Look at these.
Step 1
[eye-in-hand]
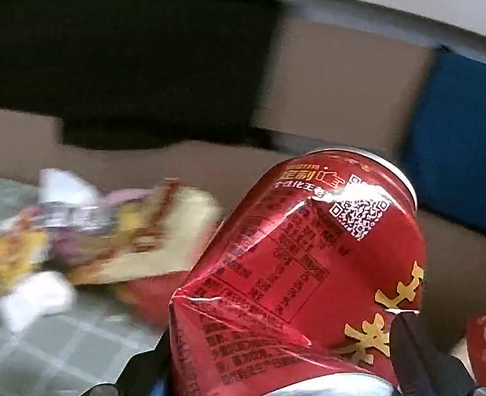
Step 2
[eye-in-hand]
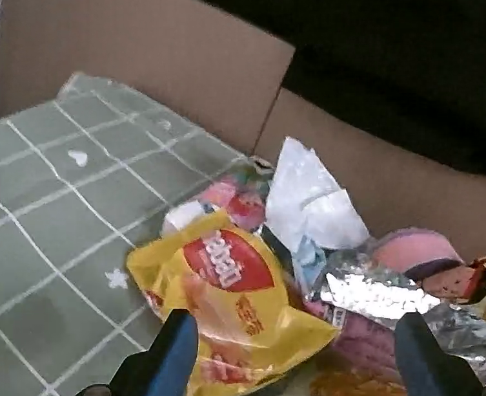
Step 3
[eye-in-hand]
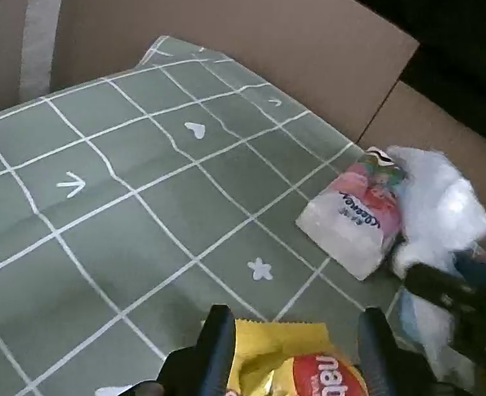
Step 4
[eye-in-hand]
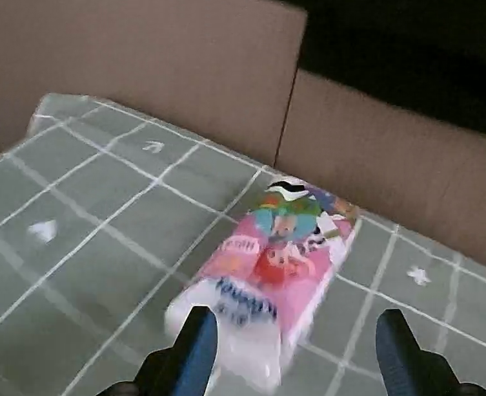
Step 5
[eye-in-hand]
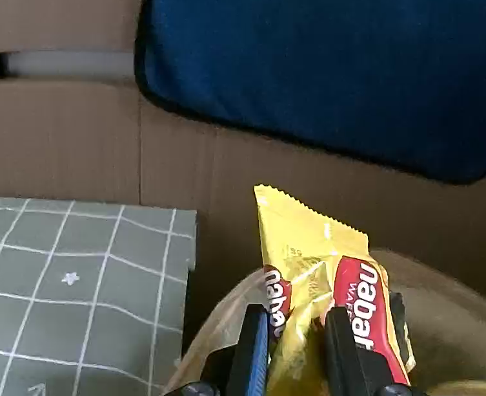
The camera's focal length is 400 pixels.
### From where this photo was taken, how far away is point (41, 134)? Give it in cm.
I'd estimate 31.3 centimetres.

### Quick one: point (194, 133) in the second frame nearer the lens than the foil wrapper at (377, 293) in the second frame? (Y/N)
N

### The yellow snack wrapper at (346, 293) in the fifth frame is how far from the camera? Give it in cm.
It's about 12.8 centimetres away.

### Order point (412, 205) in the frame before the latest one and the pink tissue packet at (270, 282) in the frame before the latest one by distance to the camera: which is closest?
The pink tissue packet at (270, 282) in the frame before the latest one, it seems.

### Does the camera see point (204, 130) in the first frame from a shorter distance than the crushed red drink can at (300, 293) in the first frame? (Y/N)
N

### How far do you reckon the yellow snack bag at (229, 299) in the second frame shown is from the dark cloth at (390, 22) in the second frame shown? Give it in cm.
Just about 21.6 centimetres.

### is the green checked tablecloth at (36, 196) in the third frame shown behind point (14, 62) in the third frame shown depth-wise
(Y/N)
N

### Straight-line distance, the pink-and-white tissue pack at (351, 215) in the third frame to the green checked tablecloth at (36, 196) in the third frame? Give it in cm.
Estimated: 17.1 centimetres.

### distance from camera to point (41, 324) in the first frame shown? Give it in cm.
Somewhere near 30.9 centimetres.

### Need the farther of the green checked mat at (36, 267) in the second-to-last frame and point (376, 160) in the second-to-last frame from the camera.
That would be point (376, 160) in the second-to-last frame.

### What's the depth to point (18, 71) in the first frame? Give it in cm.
47.1 centimetres, roughly.

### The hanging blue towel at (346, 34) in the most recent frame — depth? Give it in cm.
27.8 centimetres from the camera.

